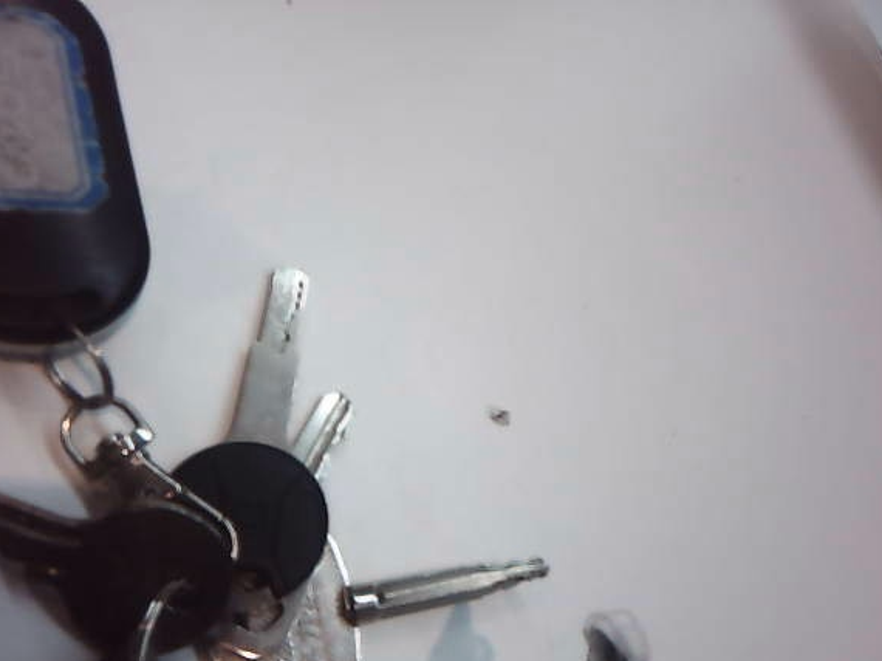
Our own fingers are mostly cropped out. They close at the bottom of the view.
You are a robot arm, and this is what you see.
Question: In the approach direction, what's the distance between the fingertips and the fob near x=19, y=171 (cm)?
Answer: Around 3.9 cm

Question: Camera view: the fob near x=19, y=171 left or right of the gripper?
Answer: Left

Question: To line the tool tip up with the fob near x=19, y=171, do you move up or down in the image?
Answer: Up

